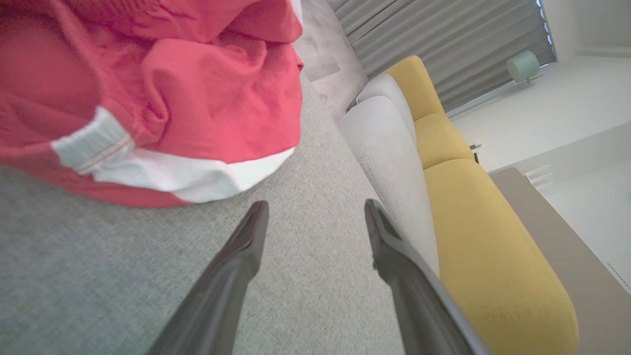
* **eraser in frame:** no
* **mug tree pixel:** can't see any mug tree
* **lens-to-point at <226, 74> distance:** 130 mm
